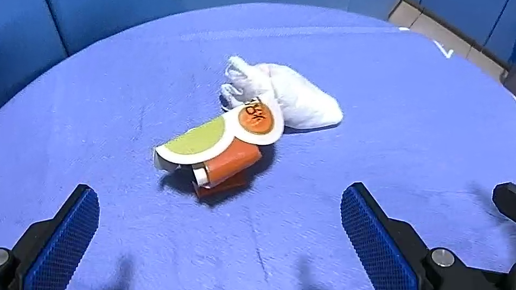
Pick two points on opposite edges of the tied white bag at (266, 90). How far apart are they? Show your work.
Physical size: about 8.3 cm
Edges: (226, 78), (341, 113)
Size in pixels = sqrt((341 - 226)^2 + (113 - 78)^2) = 120 px
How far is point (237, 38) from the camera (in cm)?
27.8
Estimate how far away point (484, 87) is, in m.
0.245
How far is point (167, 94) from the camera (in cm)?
23.8
